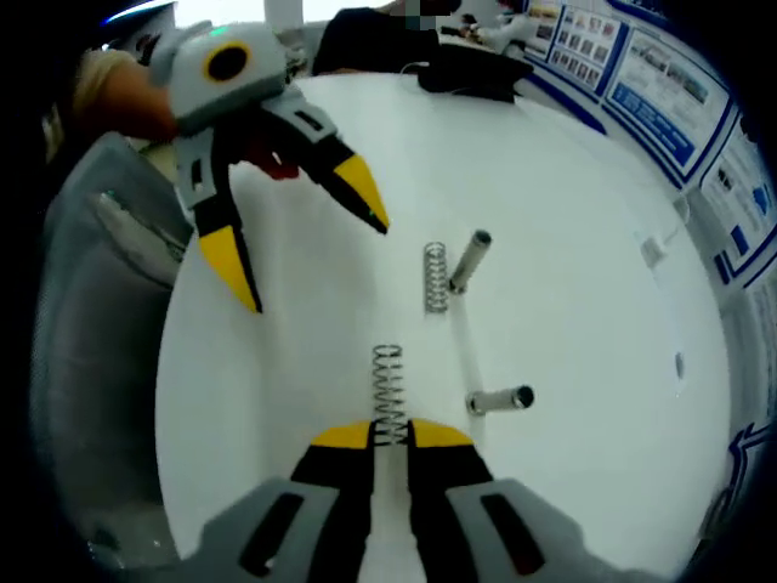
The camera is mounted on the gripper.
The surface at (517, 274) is 0.000 metres above the table.
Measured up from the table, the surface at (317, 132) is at 0.086 metres.
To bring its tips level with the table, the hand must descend 0.023 metres.
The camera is 0.162 metres above the table.
